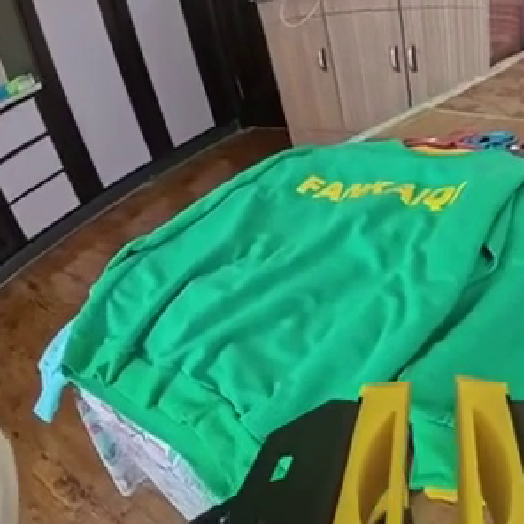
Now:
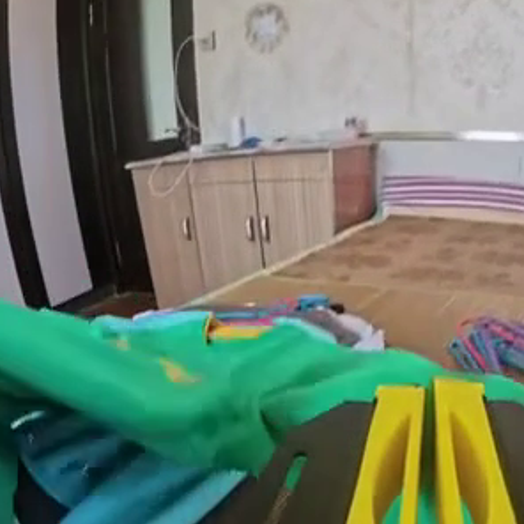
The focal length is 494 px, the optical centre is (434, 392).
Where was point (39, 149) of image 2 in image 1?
out of view
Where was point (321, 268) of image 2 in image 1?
[489, 101]
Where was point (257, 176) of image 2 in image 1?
[402, 2]
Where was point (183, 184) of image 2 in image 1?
[317, 14]
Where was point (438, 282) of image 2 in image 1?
out of view
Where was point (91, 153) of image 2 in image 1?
out of view
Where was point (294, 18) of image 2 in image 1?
out of view
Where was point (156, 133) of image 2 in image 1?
out of view
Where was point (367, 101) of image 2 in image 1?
out of view
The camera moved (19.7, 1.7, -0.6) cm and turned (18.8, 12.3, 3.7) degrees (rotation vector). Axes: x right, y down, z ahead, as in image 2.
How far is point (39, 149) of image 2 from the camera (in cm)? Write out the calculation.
Same point in image 1: out of view, so can't triangulate
Depth by eye: about 266.4 cm
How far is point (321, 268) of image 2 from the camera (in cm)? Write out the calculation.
Same point in image 1: (489, 101)
Lens distortion: too large to triangulate
Depth by eye: about 167.8 cm
